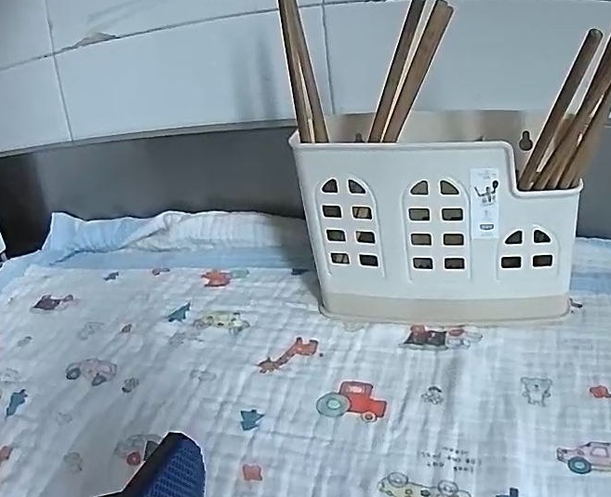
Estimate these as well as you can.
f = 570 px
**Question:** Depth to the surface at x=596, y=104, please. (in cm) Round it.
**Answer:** 27 centimetres.

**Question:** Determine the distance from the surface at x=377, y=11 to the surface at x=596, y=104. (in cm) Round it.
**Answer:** 26 centimetres.

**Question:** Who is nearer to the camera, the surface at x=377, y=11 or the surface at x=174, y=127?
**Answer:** The surface at x=377, y=11.

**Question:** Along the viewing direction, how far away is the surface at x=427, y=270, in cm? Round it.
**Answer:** 39 centimetres.

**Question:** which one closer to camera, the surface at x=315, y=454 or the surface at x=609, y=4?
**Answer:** The surface at x=315, y=454.

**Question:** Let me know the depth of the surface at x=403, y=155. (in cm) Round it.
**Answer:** 35 centimetres.

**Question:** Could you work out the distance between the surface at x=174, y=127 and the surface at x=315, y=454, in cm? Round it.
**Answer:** 39 centimetres.

